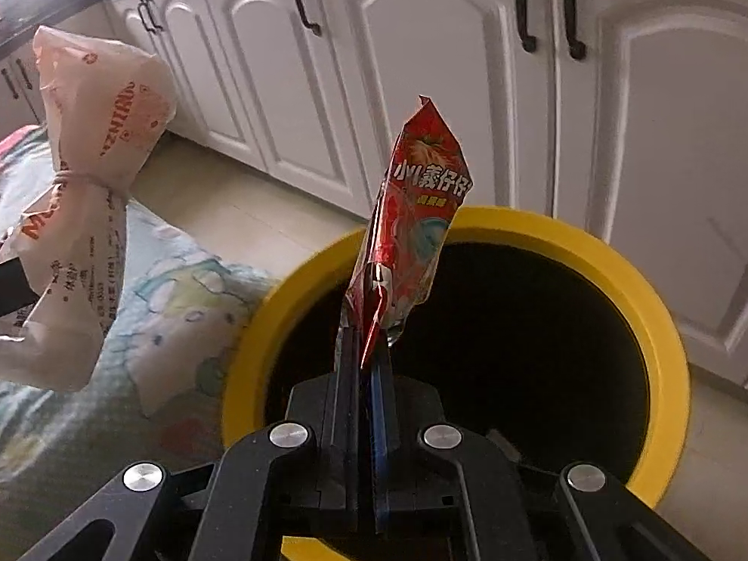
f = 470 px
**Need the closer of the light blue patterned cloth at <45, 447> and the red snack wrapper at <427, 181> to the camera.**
The nearer one is the red snack wrapper.

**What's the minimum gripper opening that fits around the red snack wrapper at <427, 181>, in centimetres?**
2.2 cm

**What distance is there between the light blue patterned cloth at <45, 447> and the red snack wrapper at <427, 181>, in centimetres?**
My estimate is 24.7 cm.

